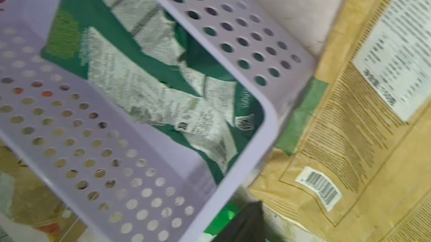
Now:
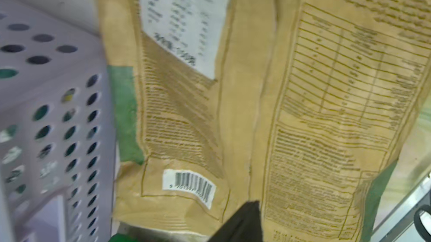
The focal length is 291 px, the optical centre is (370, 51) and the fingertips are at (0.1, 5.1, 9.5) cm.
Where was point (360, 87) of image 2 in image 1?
out of view
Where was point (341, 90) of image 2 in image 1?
out of view
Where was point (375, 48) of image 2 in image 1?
out of view
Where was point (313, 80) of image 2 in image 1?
out of view
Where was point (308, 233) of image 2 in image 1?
out of view
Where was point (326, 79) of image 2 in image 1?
out of view
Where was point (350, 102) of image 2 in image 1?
out of view
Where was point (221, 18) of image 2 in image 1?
out of view
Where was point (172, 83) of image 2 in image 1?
[356, 107]
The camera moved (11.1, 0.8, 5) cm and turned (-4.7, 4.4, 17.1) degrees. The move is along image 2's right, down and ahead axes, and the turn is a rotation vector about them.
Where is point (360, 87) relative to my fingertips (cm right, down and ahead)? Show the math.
In image 1: out of view, so can't triangulate
Depth by eye ≈ 15.2 cm
Right of the camera ≈ -0.6 cm
Down from the camera ≈ 1.7 cm
From the fingertips = (right, down, depth) - fingertips = (-0.6, 1.7, 15.2) - (0.1, 5.1, 9.5) = (-0.7, -3.4, 5.7) cm
Between the fingers? no
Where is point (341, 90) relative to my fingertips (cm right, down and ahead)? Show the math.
In image 1: out of view, so can't triangulate
Depth by eye ≈ 15.2 cm
Right of the camera = (x - centre x) × depth / focal length = (341 - 370) × 15.2 / 291 = -1.5 cm
Down from the camera = (y - centre y) × depth / focal length = (90 - 51) × 15.2 / 291 = 2.0 cm
From the fingertips = (right, down, depth) - fingertips = (-1.5, 2.0, 15.2) - (0.1, 5.1, 9.5) = (-1.6, -3.1, 5.7) cm
Between the fingers? no
